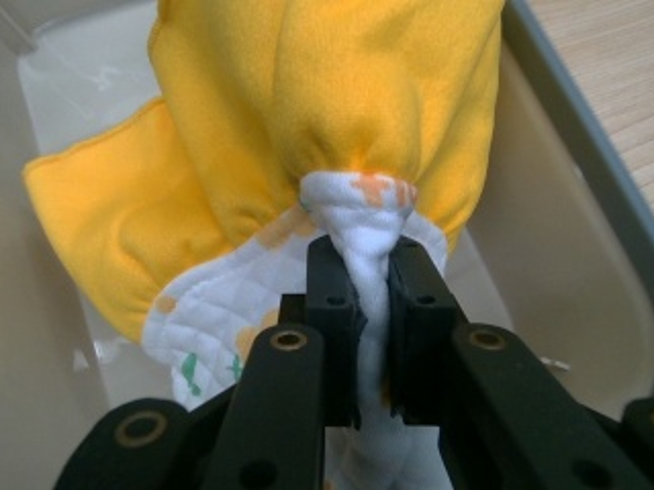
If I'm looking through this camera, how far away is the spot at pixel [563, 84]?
The depth is 5.1 inches.
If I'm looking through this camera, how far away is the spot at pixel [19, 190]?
The depth is 6.9 inches.
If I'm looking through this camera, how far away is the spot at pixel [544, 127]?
The depth is 5.5 inches.
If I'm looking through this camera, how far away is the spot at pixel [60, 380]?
The depth is 6.1 inches.
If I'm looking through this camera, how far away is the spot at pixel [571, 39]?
The depth is 9.5 inches.
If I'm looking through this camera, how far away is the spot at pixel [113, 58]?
The depth is 8.6 inches.
